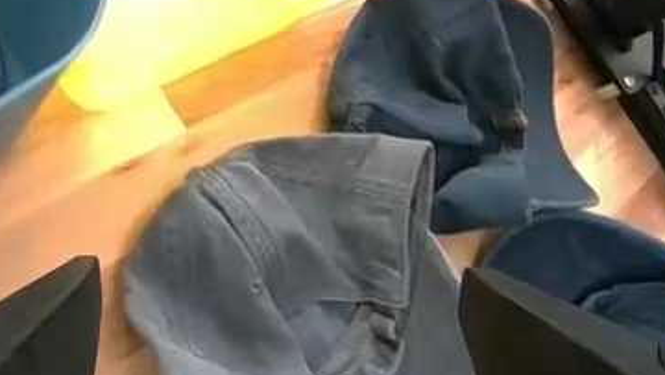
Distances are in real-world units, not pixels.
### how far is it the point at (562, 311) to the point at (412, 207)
25.2 cm.

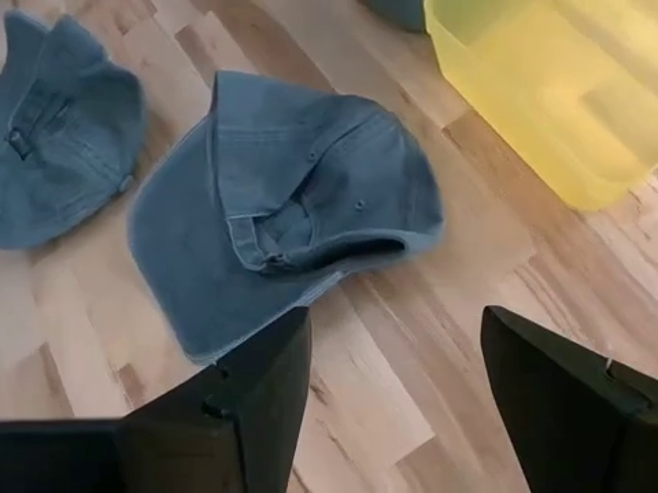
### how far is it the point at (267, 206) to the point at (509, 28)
24.1 cm.

